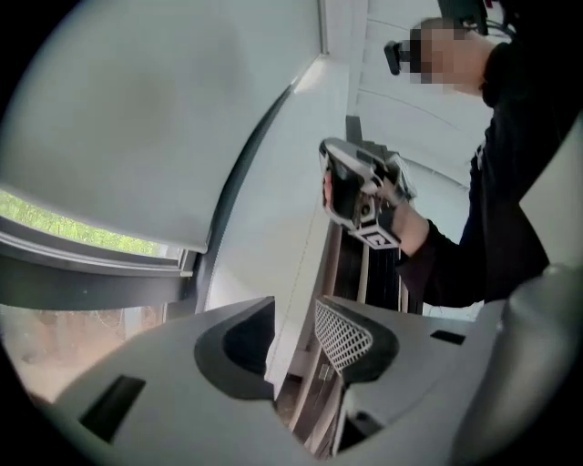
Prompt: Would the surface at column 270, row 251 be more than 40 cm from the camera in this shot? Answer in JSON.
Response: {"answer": false}

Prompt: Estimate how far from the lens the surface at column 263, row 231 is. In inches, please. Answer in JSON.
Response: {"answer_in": 12.6}

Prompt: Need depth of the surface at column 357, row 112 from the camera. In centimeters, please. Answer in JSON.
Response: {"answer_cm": 117.9}

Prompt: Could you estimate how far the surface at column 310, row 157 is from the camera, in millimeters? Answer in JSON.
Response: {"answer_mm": 352}

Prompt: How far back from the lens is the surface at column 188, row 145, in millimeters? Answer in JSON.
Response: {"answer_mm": 194}

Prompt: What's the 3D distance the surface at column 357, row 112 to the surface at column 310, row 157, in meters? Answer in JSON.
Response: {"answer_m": 1.582}

